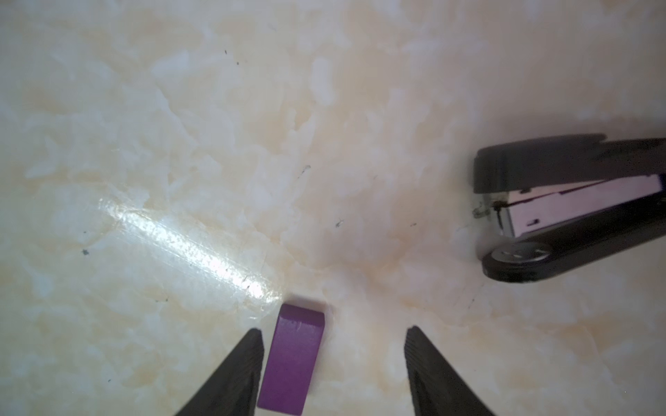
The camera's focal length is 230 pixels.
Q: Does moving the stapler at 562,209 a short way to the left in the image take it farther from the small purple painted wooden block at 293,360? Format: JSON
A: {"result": "no"}
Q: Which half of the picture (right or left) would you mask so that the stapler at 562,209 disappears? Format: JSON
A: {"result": "right"}
